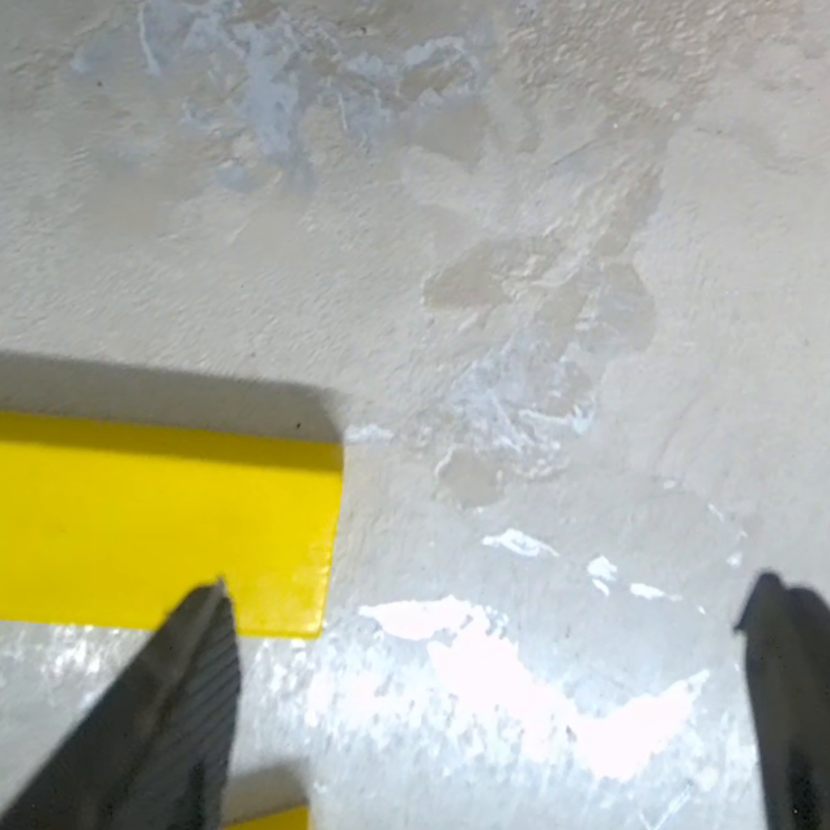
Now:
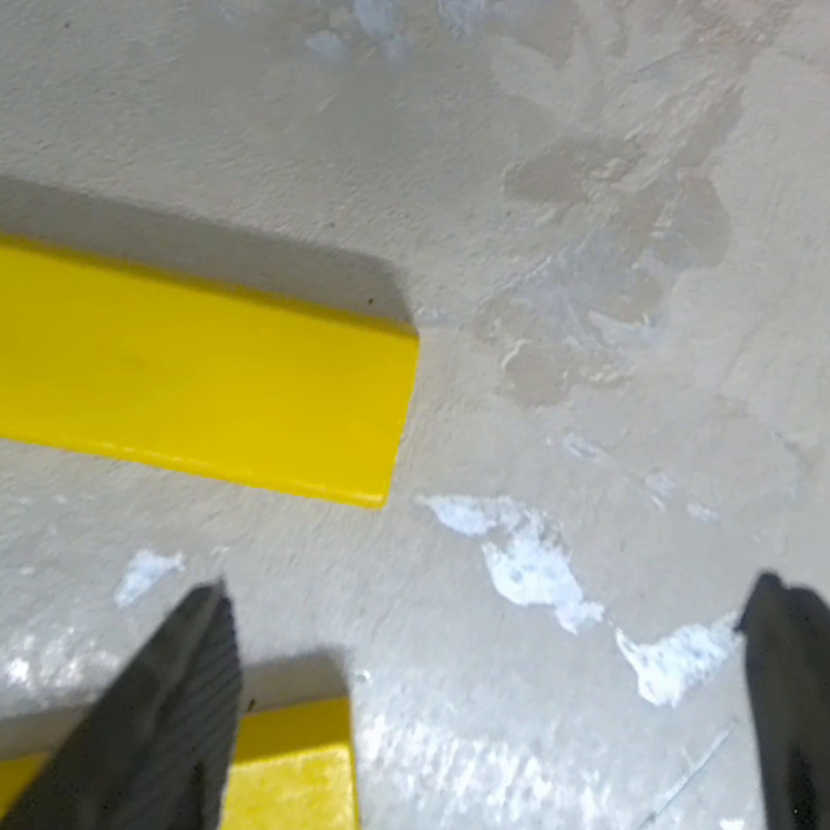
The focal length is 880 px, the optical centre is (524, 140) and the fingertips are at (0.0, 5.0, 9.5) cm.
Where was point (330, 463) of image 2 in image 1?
[266, 600]
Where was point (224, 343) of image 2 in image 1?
[150, 494]
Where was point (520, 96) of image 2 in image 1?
[434, 204]
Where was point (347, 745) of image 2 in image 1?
out of view
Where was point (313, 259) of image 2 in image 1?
[236, 391]
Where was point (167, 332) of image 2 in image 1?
[93, 491]
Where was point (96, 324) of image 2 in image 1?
[19, 491]
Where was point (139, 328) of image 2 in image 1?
[63, 491]
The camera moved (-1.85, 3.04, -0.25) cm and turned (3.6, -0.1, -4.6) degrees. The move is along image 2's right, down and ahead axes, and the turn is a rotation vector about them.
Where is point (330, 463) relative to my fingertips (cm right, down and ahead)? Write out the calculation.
In image 1: (266, 600)
Lens distortion: small
With the camera's turn undone = (266, 600) rotated by (-3.6, 0.1, 4.6) degrees = (219, 649)
Shift in y = 649 - 463 = 186 px
Pixels from centre = 649 - 140 = 509 px
Depth = (focal length * move down - pixels from centre * move ahead) / shift = (880 * 3.04 - 509 * (-0.25)) / 186 = (2675.2 - (-127.25)) / 186 = 2802.45 / 186 = 15.1 cm
Right of the camera: about -3.3 cm
Down from the camera: about 5.2 cm
Offset = (right, down, depth) - fingertips = (-3.3, 5.2, 15.1) - (0.0, 5.0, 9.5) = (-3.3, 0.2, 5.6) cm
If I closed now, would that point be between the fingertips? no
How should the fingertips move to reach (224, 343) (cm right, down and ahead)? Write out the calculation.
In image 1: (150, 494)
Lens distortion: small
With the camera's turn undone = (150, 494) rotated by (-3.6, 0.1, 4.6) degrees = (112, 527)
Shift in y = 527 - 343 = 184 px
Pixels from centre = 527 - 140 = 387 px
Depth = (focal length * move down - pixels from centre * move ahead) / shift = (880 * 3.04 - 387 * (-0.25)) / 184 = (2675.2 - (-96.75)) / 184 = 2771.95 / 184 = 15.1 cm
Right of the camera: about -5.1 cm
Down from the camera: about 3.3 cm
Offset = (right, down, depth) - fingertips = (-5.1, 3.3, 15.1) - (0.0, 5.0, 9.5) = (-5.1, -1.7, 5.6) cm
If I closed now, would that point be between the fingertips? no
